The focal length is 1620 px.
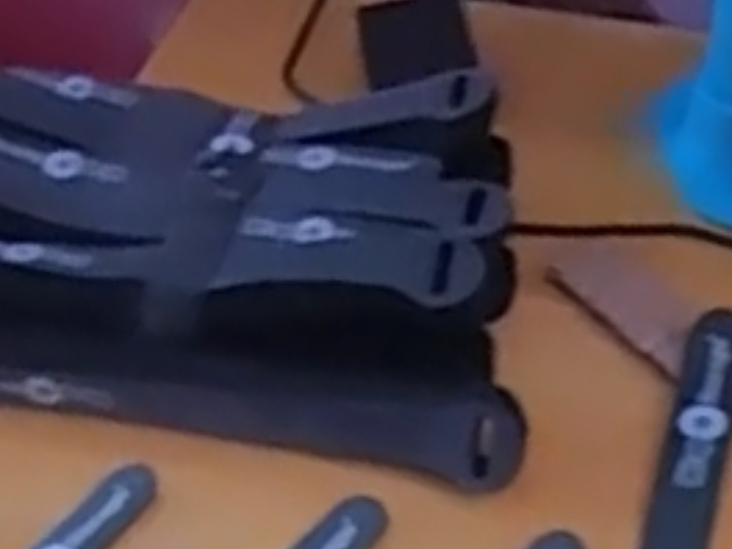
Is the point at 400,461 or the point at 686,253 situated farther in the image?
the point at 686,253

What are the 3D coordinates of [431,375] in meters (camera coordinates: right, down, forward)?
(0.020, 0.032, 0.506)

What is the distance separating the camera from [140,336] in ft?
1.753

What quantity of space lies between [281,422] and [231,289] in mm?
49

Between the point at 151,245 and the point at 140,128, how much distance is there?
66mm

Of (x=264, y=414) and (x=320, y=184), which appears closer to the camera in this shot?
(x=264, y=414)

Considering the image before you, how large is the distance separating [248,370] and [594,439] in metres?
0.112

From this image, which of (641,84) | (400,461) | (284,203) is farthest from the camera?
(641,84)

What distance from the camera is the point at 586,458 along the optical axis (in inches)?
20.14

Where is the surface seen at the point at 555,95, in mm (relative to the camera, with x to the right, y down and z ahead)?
(75, -71, 660)

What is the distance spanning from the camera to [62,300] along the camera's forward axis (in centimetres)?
54.5

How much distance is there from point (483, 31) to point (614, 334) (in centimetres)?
17.5

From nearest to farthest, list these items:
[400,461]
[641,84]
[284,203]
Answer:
[400,461], [284,203], [641,84]

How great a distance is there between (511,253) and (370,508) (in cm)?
12.1

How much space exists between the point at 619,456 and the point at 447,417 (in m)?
0.056

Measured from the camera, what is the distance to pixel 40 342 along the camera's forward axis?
21.23 inches

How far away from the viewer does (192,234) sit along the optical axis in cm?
55.3

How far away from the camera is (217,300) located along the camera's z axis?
0.533 m

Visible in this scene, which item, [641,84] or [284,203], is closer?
[284,203]

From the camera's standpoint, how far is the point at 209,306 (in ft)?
1.749

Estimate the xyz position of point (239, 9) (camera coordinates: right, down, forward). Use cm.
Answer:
(-5.6, -11.7, 72.0)

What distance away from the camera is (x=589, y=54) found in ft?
2.244

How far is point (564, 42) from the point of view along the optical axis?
68.6cm
